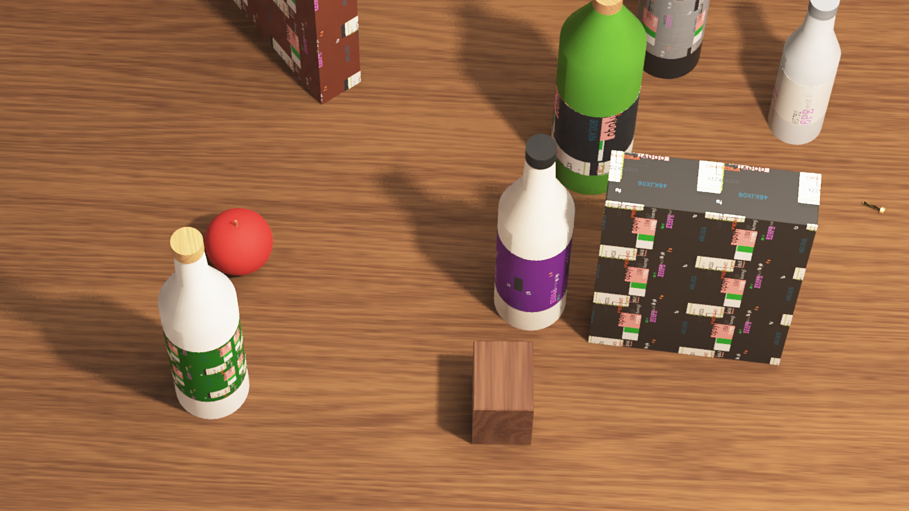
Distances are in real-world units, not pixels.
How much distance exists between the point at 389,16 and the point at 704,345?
0.545 m

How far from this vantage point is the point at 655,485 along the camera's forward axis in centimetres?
241.6

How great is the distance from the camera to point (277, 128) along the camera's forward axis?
2.624m

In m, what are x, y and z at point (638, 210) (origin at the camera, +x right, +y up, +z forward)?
(0.174, 0.043, 2.252)

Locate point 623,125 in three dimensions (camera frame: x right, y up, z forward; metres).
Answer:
(0.176, 0.136, 2.481)

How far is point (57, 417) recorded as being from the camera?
2.448 meters

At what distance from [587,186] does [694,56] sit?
0.674 feet

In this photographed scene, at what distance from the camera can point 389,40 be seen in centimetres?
268.4

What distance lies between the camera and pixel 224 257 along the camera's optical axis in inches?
97.87

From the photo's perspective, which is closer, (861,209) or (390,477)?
(390,477)

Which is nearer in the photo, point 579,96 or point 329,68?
point 579,96

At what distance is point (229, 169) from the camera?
102.28 inches

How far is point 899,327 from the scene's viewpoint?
250.8cm

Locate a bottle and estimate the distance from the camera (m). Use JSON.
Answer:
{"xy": [596, 92], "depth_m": 2.411}

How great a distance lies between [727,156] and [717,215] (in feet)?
1.250

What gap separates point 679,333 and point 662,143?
263 mm

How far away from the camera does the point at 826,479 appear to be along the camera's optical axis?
2.421 metres
